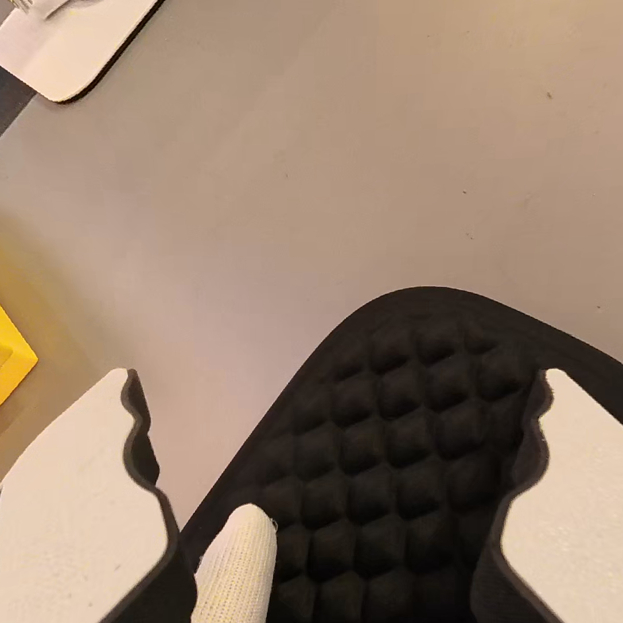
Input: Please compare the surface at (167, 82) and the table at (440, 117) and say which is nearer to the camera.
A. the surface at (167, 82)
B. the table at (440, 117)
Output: B
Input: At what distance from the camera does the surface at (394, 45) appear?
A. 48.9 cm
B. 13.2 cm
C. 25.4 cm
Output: C
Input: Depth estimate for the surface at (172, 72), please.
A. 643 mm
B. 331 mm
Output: B
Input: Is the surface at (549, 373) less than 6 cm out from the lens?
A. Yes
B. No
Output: B
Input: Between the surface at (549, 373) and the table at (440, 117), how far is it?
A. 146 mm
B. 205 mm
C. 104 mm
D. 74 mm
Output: A
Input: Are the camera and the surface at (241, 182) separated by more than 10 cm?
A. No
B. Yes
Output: B
